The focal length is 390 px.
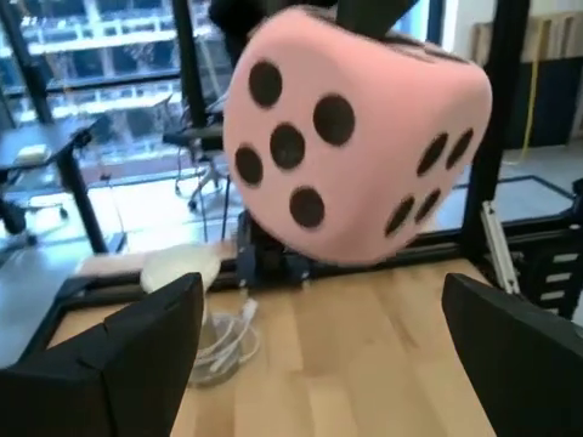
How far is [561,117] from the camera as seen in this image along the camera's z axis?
11.188 ft

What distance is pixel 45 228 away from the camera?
2.827 meters

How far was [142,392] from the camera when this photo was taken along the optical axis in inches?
2.81

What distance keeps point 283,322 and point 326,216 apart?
18.57 inches

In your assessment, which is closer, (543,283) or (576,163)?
(543,283)

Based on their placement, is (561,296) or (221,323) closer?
(221,323)

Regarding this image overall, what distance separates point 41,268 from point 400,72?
8.977 feet

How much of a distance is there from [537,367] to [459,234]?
0.698 m

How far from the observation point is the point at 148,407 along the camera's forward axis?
0.074 meters

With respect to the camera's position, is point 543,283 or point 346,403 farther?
point 543,283

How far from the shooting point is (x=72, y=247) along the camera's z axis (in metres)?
2.564

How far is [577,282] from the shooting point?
75.1 cm

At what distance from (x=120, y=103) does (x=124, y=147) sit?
1.145 ft

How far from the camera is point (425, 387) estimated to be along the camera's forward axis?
490 mm

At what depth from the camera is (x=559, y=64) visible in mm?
3219

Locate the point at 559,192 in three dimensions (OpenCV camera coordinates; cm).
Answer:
(188.2, -18.4, 278.3)

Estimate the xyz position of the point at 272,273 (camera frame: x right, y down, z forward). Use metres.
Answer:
(-0.034, 0.099, 0.705)

